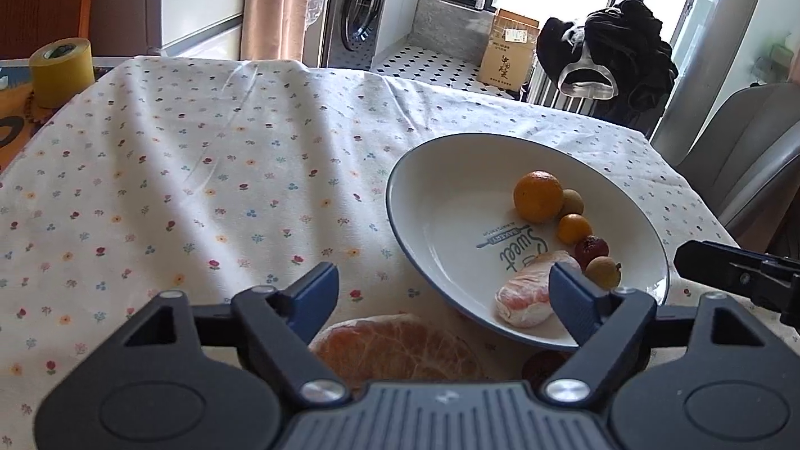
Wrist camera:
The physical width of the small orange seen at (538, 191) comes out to 1.5 in.
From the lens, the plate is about 11.7 in away.
